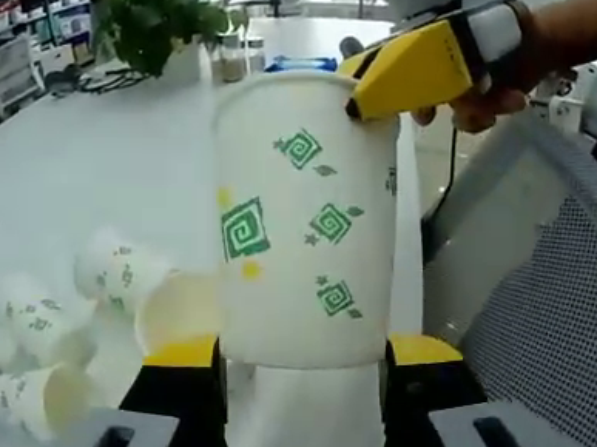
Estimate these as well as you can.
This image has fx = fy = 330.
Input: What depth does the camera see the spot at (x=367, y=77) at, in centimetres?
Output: roughly 8.9 cm
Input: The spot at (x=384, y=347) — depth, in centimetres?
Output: roughly 10.0 cm
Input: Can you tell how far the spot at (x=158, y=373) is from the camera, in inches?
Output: roughly 3.3 in
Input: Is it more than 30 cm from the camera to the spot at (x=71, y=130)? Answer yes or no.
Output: yes
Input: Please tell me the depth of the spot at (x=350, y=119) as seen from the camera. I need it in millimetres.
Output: roughly 93 mm
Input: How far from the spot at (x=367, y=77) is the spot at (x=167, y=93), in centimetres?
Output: roughly 77.0 cm
